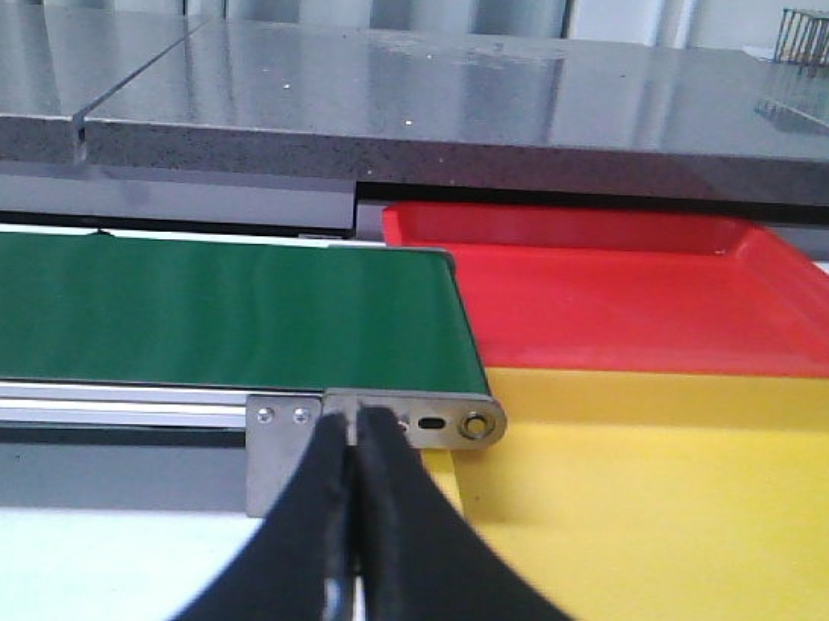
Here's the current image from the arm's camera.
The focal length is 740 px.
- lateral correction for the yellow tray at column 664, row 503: Right
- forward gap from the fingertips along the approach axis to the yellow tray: 206mm
